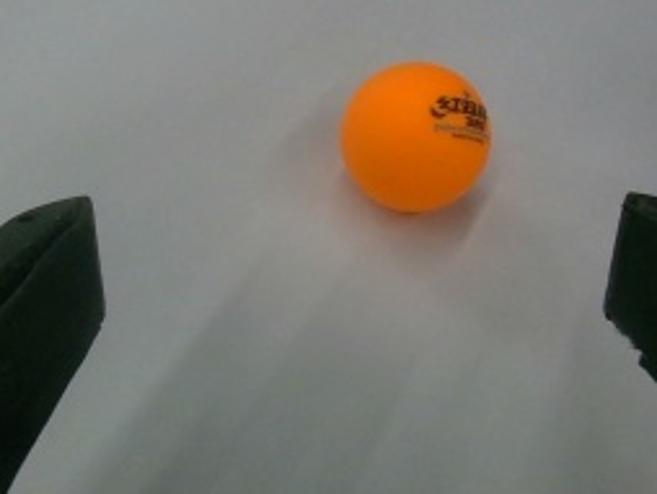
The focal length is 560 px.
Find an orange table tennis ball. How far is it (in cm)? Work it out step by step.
Location: (417, 128)
Edges: (342, 137), (490, 137)
Span in the image = 490 − 342 = 148 px
Real span ≈ 3.7 cm
Depth = focal length × real span / span in the image = 560 × 3.7 / 148 = 14.0 cm
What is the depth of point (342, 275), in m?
0.15
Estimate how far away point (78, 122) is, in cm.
17.5
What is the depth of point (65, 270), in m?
0.07
